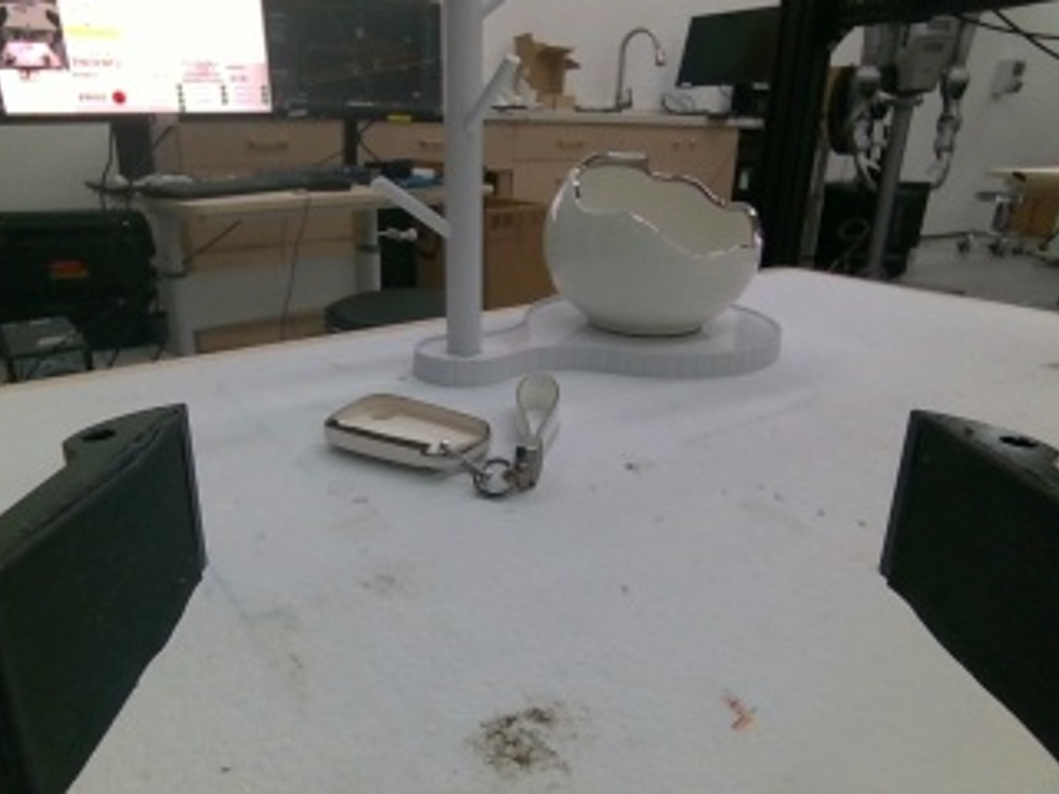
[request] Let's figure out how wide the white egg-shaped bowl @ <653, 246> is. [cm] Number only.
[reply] 12.7
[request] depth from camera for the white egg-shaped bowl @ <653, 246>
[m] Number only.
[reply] 0.406
